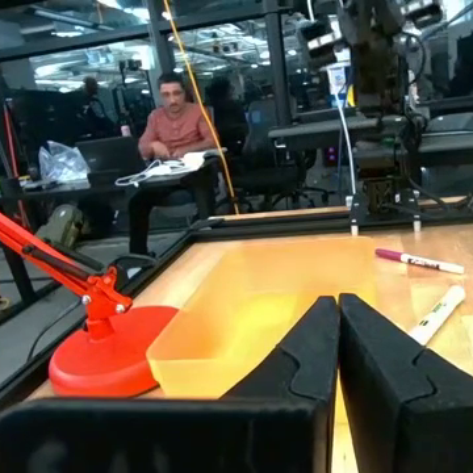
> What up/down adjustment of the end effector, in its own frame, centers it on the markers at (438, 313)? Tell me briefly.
Move the gripper 6.4 in down.
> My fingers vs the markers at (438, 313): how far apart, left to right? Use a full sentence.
The side-to-side move that centers the gripper on the markers at (438, 313) is 5.2 in to the right.
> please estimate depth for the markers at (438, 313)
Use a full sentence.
The range from the camera to the markers at (438, 313) is 17.2 in.
